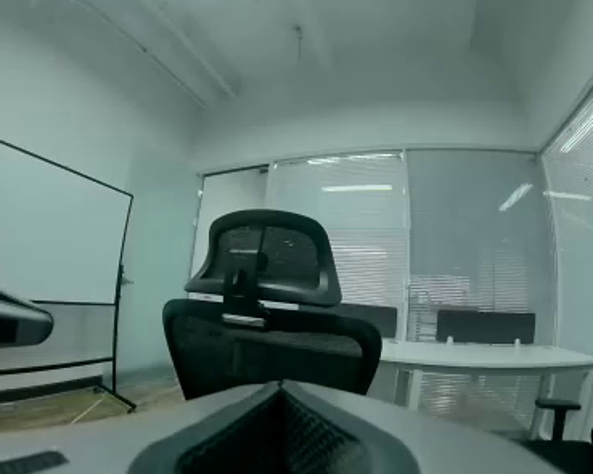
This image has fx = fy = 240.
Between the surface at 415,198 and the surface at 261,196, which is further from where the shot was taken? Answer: The surface at 261,196
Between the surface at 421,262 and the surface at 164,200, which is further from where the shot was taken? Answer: The surface at 164,200
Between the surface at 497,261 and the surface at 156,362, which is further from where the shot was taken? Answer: The surface at 156,362
